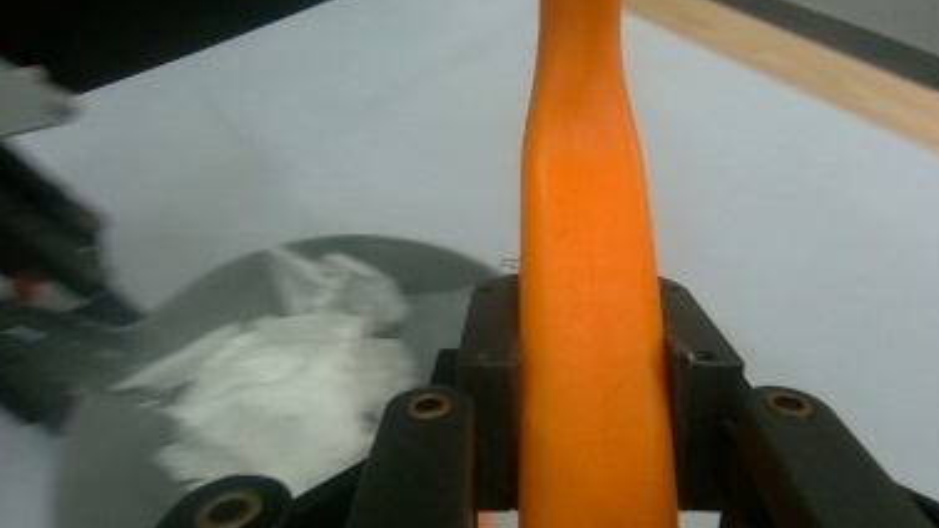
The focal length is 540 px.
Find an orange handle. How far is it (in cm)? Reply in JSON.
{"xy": [599, 506], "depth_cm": 7.3}
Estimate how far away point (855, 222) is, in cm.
28.6
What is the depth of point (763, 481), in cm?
6.2
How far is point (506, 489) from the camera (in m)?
0.079
